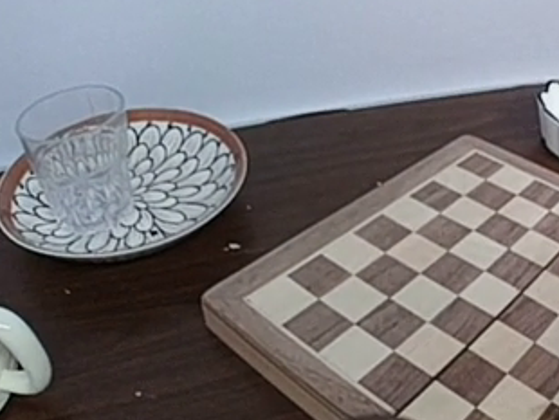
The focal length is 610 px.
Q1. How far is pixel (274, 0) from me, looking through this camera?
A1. 56.3 cm

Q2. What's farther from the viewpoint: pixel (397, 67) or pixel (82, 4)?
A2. Pixel (397, 67)

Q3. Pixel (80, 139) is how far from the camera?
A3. 41.0 cm

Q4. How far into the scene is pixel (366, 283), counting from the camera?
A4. 37.6 cm

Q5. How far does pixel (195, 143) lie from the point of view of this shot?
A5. 53.0 cm

